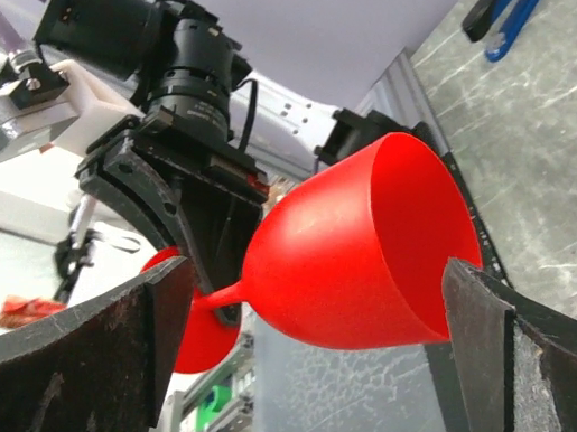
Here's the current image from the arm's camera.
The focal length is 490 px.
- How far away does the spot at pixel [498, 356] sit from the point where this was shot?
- about 9.3 cm
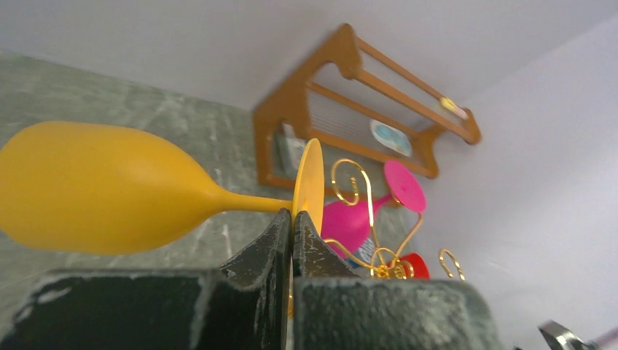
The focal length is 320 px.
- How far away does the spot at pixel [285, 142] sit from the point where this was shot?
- about 69.9 cm
